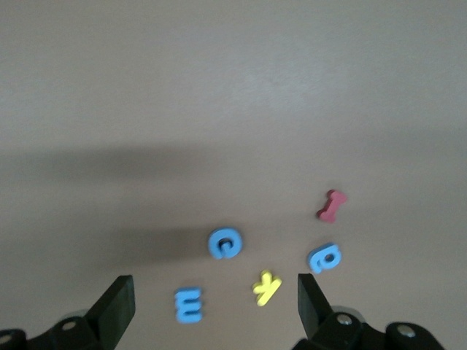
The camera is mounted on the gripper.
**Question:** State whether the dark red squiggle appears left or right of the gripper. Reply in plain English.
**Answer:** Confirmed: right.

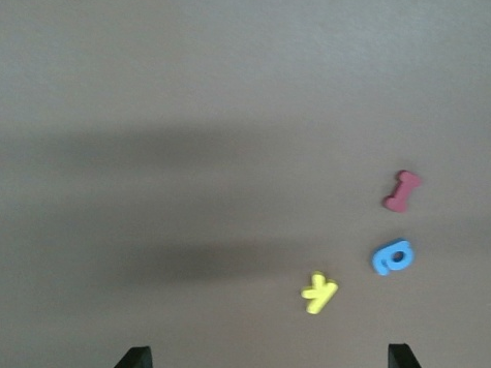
**Question:** State whether the dark red letter at 402,190 appears left or right of the gripper. Reply in plain English.
**Answer:** Confirmed: right.

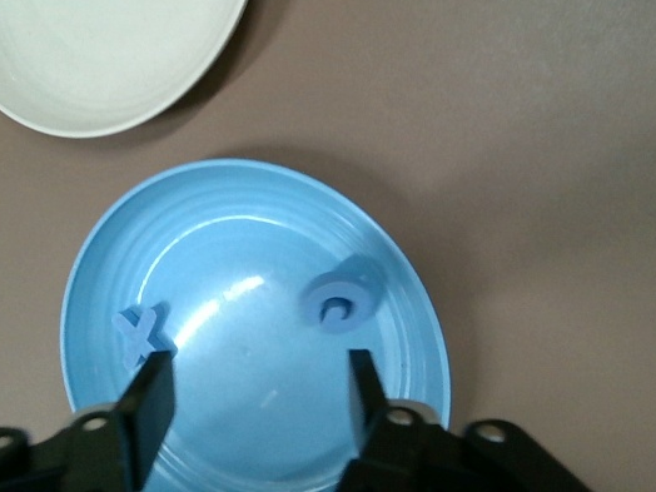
**Question:** State whether the round blue letter at 339,302 appears left or right of the gripper. Reply in plain English.
**Answer:** Confirmed: right.

